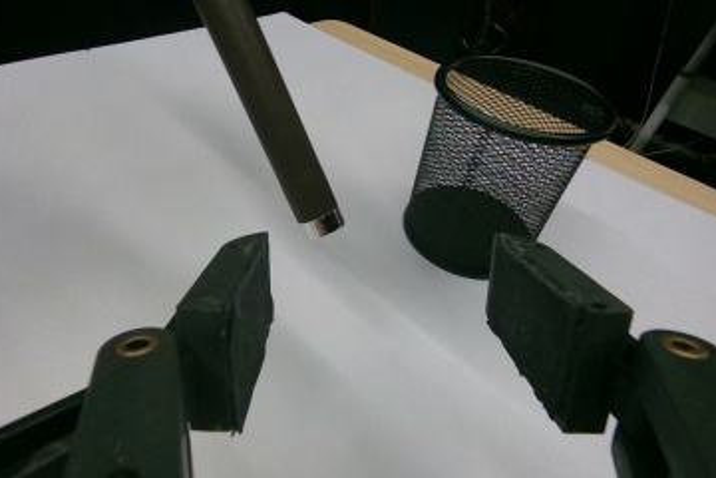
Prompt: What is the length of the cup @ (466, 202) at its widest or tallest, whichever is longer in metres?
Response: Probably 0.127 m.

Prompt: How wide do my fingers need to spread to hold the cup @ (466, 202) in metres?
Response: About 0.076 m, judging by the image.

